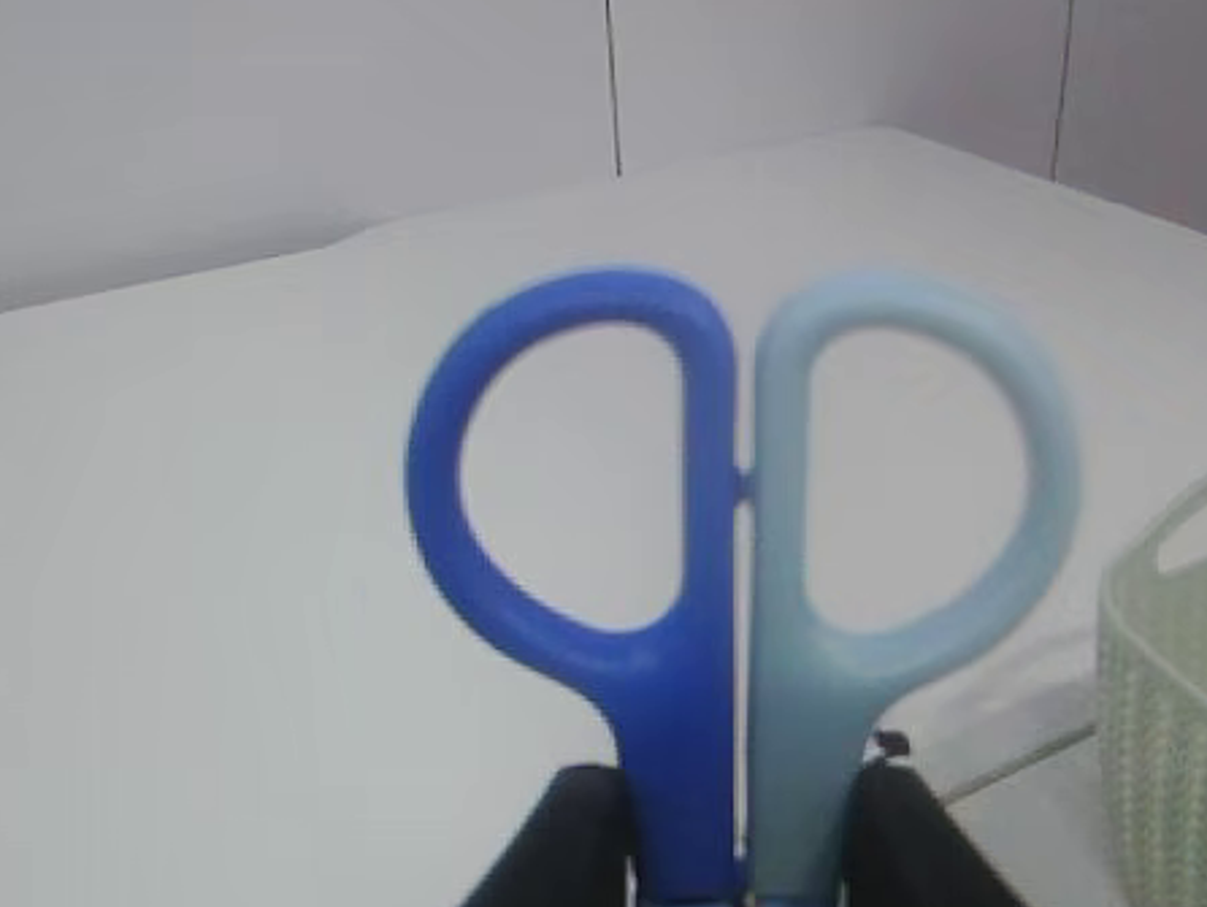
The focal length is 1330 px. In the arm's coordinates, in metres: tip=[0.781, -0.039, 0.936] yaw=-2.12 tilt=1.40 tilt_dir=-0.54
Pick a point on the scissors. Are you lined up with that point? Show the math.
Scissors: at (658, 686)
Going straight down, the gripper lands at: (739, 859)
Gap right in the image ≈ -0.006 m
Gap up in the image ≈ -0.001 m
Image right, in the arm's axes = (cos(yaw), sin(yaw)) = (cos(-2.12), sin(-2.12)) = (-0.522, -0.853)
Image up, in the arm's axes = (-sin(yaw), cos(yaw)) = (0.853, -0.522)
Move = gap right × image right + gap up × image up = -0.006 × (-0.522, -0.853) + (-0.001) × (0.853, -0.522) = (0.002, 0.006) m
Target = tip + move = (0.781, -0.039) + (0.002, 0.006) = (0.783, -0.033) m
Distance to move = √(0.002² + 0.006²) = 0.006 m
Lined up (within 0.02 m)? 0.006 < 0.02, so yes
